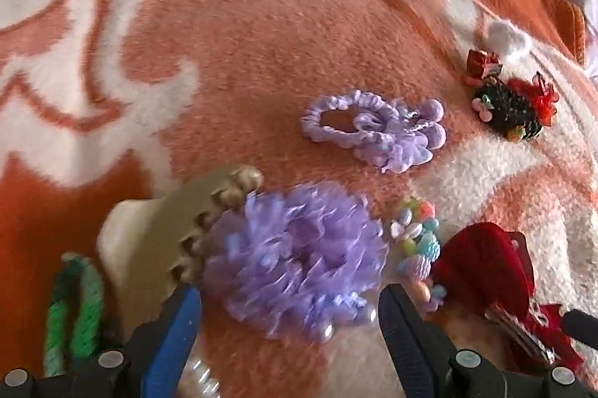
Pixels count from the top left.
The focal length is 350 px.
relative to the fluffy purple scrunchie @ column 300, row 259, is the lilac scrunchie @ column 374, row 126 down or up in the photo up
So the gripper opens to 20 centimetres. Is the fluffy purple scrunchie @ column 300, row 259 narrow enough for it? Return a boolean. true
